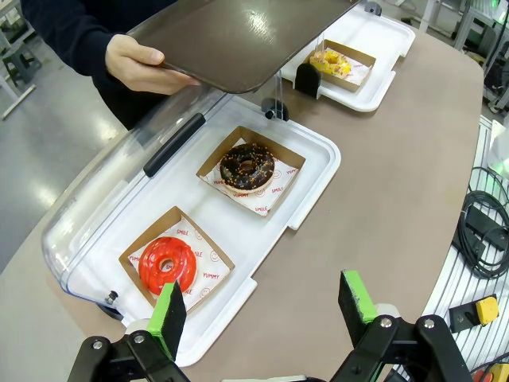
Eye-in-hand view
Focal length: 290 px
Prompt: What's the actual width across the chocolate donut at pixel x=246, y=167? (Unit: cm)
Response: 9.1 cm

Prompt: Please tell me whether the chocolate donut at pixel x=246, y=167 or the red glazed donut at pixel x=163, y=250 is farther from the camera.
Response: the chocolate donut

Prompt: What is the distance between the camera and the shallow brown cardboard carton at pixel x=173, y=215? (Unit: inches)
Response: 17.9 in

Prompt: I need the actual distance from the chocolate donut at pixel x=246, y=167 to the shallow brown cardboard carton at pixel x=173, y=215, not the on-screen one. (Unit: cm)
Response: 14.5 cm

